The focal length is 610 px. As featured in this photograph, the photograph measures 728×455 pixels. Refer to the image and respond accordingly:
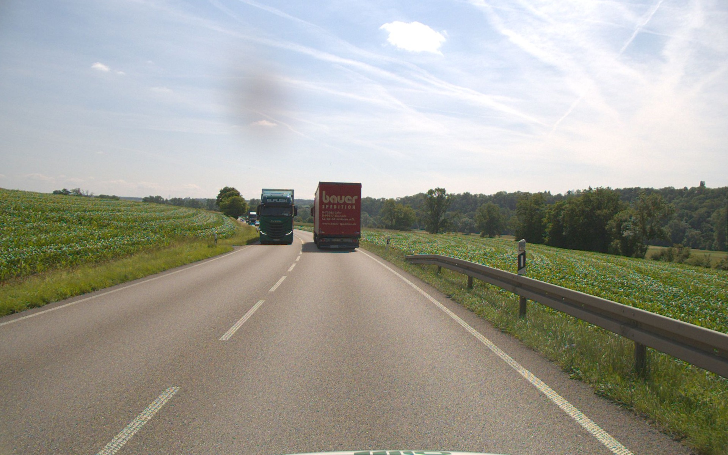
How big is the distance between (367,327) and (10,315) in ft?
19.9

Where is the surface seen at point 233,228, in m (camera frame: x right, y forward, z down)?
(-16.28, 73.26, 0.56)

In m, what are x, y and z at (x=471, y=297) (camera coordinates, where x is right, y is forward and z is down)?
(2.02, 12.11, 1.39)

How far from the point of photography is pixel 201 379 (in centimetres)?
606

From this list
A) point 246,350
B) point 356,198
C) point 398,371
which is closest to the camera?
point 398,371

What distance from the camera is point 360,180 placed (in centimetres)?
3574

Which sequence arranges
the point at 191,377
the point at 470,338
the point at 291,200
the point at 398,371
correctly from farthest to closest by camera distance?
the point at 291,200 > the point at 470,338 > the point at 398,371 > the point at 191,377

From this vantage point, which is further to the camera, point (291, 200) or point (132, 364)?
point (291, 200)

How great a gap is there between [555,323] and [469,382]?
2940 millimetres

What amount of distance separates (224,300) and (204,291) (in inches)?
67.1

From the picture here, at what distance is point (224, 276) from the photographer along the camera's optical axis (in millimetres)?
18267

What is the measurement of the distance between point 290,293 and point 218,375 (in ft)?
24.3

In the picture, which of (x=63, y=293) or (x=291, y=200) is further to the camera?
(x=291, y=200)

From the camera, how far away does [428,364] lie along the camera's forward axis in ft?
22.2

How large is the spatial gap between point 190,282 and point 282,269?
16.7 feet

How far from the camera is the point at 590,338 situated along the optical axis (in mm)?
7397

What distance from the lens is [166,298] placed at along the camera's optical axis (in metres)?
12.6

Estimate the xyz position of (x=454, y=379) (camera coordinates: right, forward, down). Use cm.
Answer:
(84, 610, 148)

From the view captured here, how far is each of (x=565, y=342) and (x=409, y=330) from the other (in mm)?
2441

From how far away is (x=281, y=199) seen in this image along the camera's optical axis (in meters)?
47.3

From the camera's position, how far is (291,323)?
9376 mm

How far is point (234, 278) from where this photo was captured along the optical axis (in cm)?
1724

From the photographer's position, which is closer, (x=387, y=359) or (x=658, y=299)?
(x=387, y=359)
